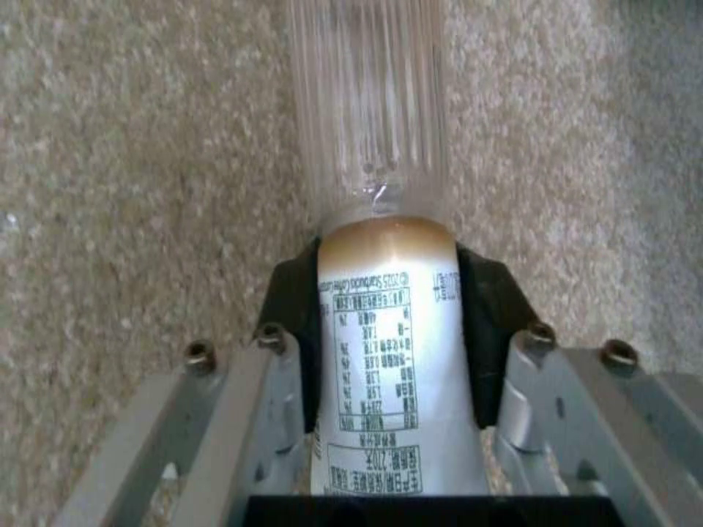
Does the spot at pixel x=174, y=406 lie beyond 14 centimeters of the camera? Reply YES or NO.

NO

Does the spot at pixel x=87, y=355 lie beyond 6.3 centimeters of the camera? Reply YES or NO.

YES

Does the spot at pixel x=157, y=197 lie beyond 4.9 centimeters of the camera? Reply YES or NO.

YES

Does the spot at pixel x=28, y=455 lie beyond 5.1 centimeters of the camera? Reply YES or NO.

YES

